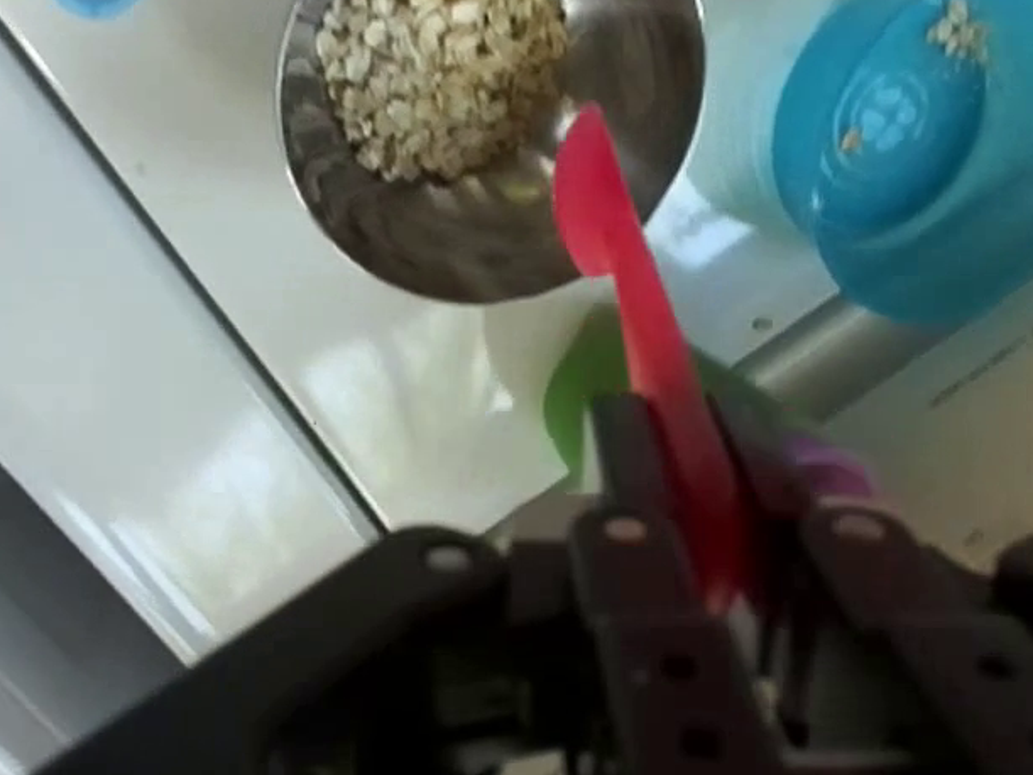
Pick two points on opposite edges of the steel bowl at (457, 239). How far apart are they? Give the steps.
True span ≈ 12.0 cm
Edge pixels: (278, 80), (702, 80)
Apparent span = 702 - 278 = 424 px
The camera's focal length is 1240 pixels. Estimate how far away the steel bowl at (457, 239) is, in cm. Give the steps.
Depth = focal length * true span / apparent span = 1240 * 12.0 / 424 = 35.1 cm
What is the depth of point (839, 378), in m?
0.478
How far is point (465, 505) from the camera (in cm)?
46.4
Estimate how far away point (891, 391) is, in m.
0.461
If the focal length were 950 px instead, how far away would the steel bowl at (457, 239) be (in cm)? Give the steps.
Depth = focal length * true span / apparent span = 950 * 12.0 / 424 = 26.9 cm
